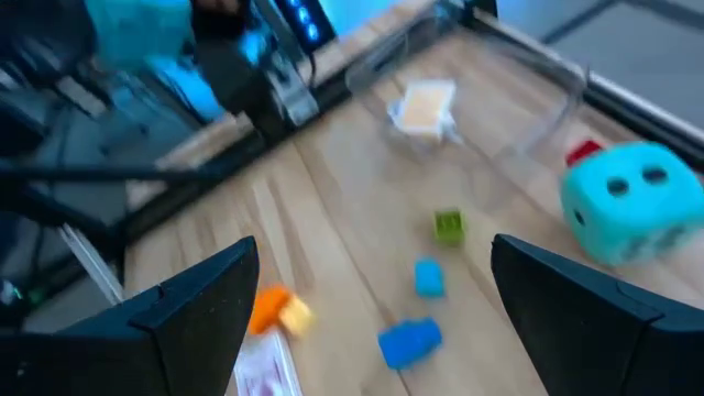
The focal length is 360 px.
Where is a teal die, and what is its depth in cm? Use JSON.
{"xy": [631, 194], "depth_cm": 28.9}
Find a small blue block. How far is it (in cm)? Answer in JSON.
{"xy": [429, 270], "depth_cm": 37.5}
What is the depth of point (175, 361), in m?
0.063
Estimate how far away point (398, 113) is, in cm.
49.6
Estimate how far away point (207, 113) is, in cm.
168.5
